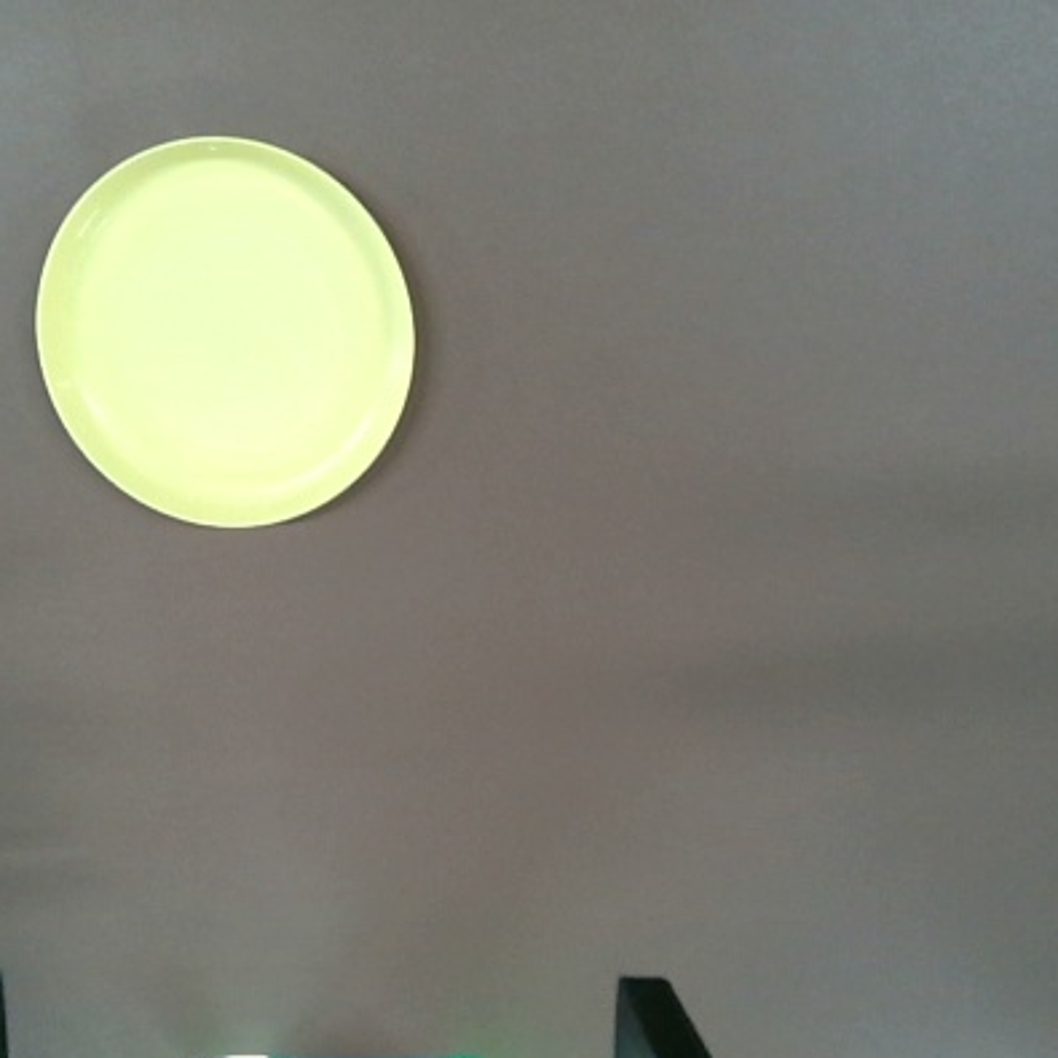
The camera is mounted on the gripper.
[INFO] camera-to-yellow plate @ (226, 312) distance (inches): 20
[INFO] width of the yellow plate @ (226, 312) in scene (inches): 7
